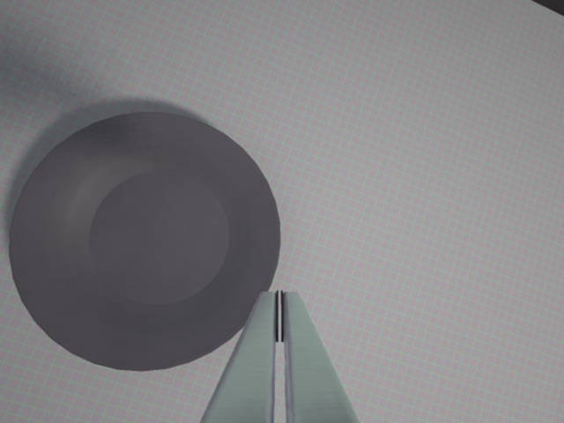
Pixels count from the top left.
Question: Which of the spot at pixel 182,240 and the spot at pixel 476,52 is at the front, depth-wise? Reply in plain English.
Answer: When the spot at pixel 182,240 and the spot at pixel 476,52 are compared by distance to the camera, the closer is the spot at pixel 182,240.

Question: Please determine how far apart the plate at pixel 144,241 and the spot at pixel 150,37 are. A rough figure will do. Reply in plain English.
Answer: The direct distance between the plate at pixel 144,241 and the spot at pixel 150,37 works out to 18cm.

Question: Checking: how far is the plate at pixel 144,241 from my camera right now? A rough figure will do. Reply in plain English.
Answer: From where the picture was taken, the plate at pixel 144,241 is about 22cm away.

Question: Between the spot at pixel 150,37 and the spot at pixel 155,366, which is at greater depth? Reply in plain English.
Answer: Of the spot at pixel 150,37 and the spot at pixel 155,366, the one sitting further away is the spot at pixel 150,37.

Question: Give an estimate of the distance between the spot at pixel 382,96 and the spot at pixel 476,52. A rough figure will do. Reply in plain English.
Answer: In the real scene, the spot at pixel 382,96 and the spot at pixel 476,52 are separated by 12cm, point to point.

